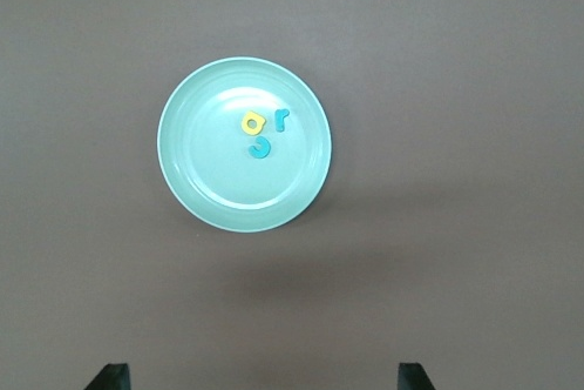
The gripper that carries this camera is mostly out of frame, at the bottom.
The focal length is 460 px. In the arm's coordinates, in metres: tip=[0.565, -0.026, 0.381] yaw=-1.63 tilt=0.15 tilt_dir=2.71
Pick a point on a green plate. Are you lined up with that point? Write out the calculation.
Green plate: at (197, 179)
Spot straight below the gripper: (302, 182)
Offset right in the image ~ -0.125 m
Offset up in the image ~ 0.006 m
Image right, in the arm's axes = (cos(yaw), sin(yaw)) = (cos(-1.63), sin(-1.63)) = (-0.059, -0.998)
Image up, in the arm's axes = (-sin(yaw), cos(yaw)) = (0.998, -0.059)
Move = offset right * image right + offset up * image up = -0.125 * (-0.059, -0.998) + 0.006 * (0.998, -0.059) = (0.013, 0.124) m
Target = tip + move = (0.565, -0.026) + (0.013, 0.124) = (0.578, 0.098) m
Length of the move = sqrt(0.013**2 + 0.124**2) = 0.125 m
Lined up (within 0.02 m)? 0.125 >= 0.02, so no
